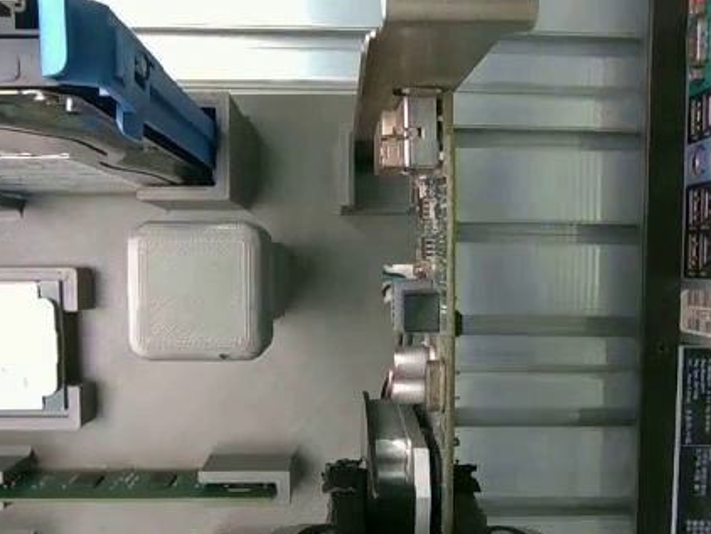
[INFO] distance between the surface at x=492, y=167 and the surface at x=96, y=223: 16.7 centimetres
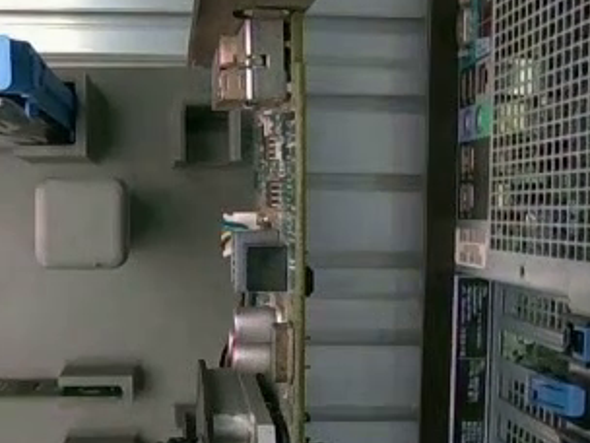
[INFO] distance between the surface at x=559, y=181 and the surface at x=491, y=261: 6.4 centimetres
